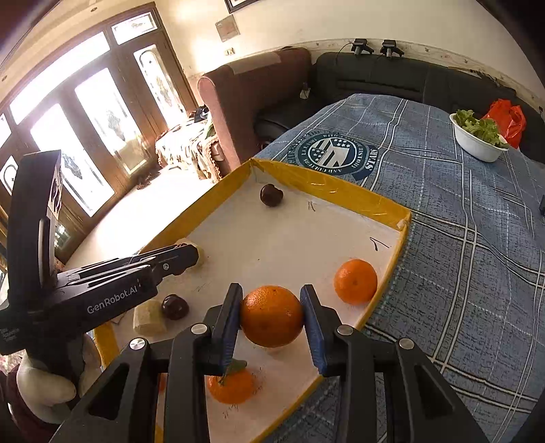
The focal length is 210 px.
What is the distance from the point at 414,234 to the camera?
0.640ft

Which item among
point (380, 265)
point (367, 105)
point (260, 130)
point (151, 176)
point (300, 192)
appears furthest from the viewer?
point (151, 176)

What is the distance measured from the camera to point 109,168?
212.0 centimetres

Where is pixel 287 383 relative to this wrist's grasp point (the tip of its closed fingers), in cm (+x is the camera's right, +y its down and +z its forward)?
(1.4, 8.5, 1.0)

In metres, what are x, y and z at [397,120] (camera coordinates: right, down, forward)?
(0.281, -0.252, 0.347)

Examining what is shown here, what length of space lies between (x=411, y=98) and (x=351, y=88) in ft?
1.370

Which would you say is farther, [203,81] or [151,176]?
[151,176]

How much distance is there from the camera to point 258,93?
3.733 ft

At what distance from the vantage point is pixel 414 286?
0.162m

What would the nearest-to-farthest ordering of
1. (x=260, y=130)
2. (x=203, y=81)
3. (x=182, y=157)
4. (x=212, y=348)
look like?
(x=212, y=348)
(x=203, y=81)
(x=260, y=130)
(x=182, y=157)

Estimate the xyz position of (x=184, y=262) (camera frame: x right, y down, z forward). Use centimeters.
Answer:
(-7.0, 2.3, 16.2)

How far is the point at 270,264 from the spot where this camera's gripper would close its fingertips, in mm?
89

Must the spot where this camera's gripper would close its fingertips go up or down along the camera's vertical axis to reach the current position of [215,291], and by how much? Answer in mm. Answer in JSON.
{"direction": "down", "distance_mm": 24}

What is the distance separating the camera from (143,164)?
2501 mm

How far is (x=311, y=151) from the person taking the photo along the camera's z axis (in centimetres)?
33.3

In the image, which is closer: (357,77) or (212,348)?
(212,348)

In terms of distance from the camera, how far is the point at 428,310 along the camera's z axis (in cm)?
14.3

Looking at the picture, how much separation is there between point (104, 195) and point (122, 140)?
79.8 cm

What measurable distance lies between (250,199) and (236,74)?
1148 millimetres

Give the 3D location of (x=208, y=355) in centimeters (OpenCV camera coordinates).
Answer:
(-2.3, 4.5, 6.7)

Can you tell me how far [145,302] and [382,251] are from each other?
9.95 inches

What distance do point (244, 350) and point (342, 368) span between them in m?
0.126

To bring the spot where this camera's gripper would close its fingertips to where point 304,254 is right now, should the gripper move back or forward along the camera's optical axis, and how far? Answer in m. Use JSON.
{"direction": "forward", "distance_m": 0.087}

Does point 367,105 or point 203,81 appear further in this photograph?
point 203,81

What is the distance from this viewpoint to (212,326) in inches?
3.28

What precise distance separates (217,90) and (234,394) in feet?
4.233

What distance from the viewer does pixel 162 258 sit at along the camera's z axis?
0.452 ft
